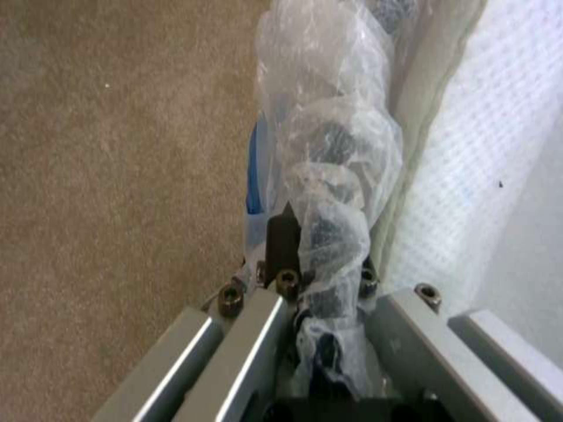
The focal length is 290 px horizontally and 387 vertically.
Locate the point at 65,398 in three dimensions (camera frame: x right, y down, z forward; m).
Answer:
(-0.246, 0.159, 0.323)

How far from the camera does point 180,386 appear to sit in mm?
74

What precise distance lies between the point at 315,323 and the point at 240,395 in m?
0.034

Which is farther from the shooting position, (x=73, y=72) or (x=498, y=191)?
(x=73, y=72)

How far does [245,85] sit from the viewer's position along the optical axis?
508 millimetres

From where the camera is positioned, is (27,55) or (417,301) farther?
(27,55)

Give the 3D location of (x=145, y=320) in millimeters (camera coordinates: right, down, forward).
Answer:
(-174, 104, 367)

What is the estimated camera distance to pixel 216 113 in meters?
0.476

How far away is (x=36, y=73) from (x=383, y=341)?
20.26 inches

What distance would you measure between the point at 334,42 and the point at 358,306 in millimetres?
76

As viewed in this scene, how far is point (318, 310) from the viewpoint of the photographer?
9.8cm

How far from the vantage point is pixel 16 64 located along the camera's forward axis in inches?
15.38

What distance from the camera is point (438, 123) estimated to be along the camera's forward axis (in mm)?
107

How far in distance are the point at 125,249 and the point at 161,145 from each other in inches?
5.01

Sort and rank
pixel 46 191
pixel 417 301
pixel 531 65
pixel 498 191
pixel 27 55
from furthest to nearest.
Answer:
pixel 27 55, pixel 46 191, pixel 498 191, pixel 531 65, pixel 417 301

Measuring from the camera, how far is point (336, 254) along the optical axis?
0.332 ft

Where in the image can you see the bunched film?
[328,194]

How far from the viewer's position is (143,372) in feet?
0.233
